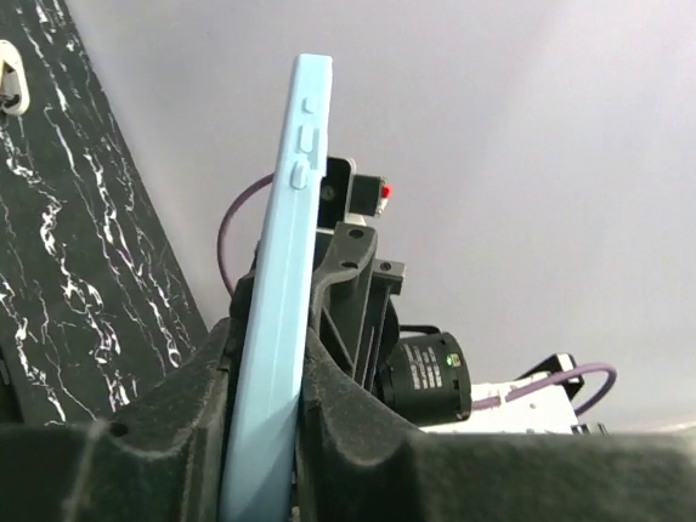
quick q: the spot at pixel [182, 15] farther from cam than the spot at pixel [188, 412]? Return JSON.
=> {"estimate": true}
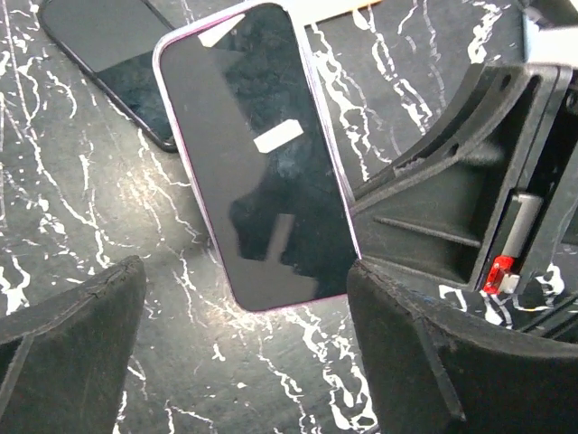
quick q: the spot at pixel [53, 129] farther from cam than the spot at pixel [422, 147]? Return JSON.
=> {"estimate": true}
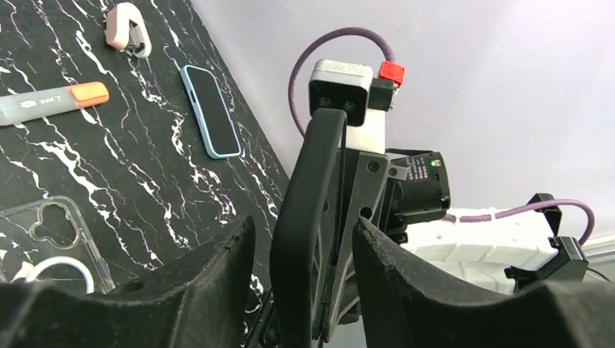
quick q: the spot at pixel [208, 147] farther from cam than the spot at pixel [117, 186]? Return JSON.
=> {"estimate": true}
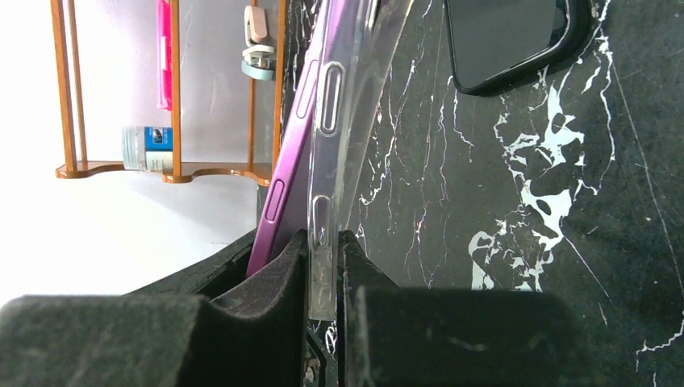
quick q: the spot at pixel [331, 263] farther from cam than the spot at pixel [279, 132]? Return JSON.
=> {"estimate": false}
